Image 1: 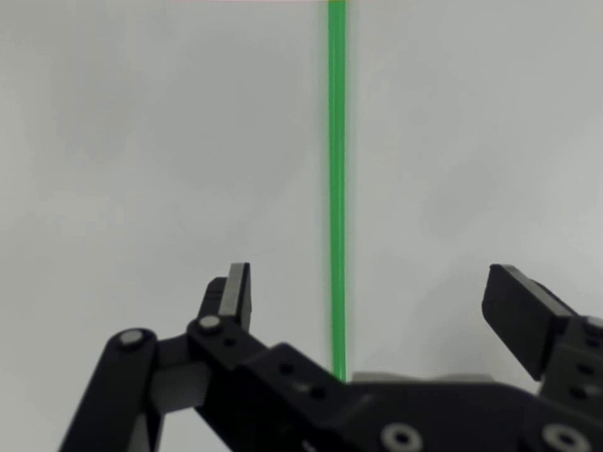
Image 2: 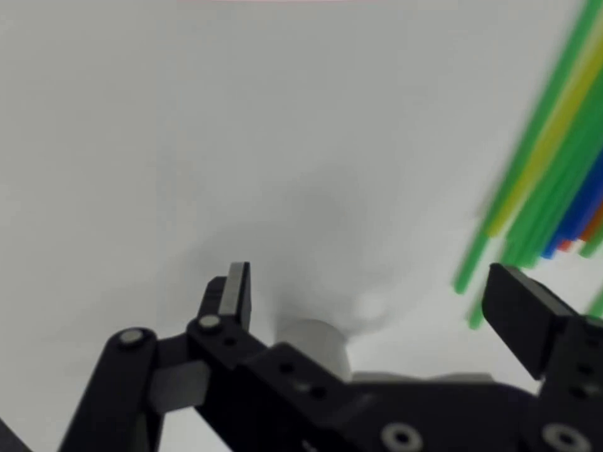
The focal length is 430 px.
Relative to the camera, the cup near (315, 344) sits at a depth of 33.5 cm.
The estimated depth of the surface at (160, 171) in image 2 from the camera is 31.5 cm.
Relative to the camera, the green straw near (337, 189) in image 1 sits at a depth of 23.2 cm.
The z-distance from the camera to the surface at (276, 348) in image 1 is 9.6 cm.
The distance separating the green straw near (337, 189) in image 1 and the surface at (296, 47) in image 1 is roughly 7.4 cm.
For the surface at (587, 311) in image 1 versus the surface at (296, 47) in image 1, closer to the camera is the surface at (296, 47) in image 1.
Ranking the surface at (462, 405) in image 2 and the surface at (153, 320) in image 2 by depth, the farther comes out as the surface at (153, 320) in image 2.
